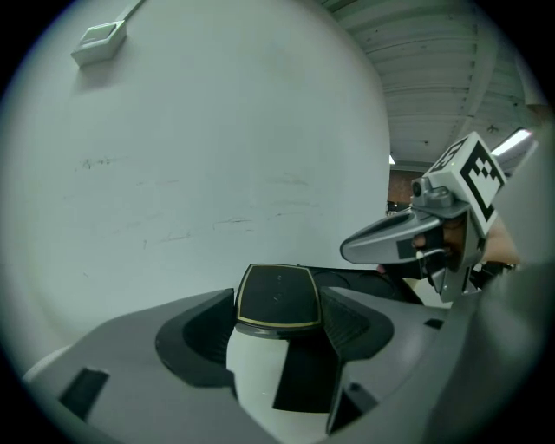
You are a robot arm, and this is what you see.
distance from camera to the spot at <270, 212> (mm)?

Its depth is about 323 mm.

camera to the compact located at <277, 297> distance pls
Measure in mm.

Close to 97 mm.

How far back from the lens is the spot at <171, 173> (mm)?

180 mm, roughly.

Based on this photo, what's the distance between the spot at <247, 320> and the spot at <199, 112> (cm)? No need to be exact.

approx 31 cm

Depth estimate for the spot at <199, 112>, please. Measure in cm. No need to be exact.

It's 17 cm away.

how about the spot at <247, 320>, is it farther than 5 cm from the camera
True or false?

true

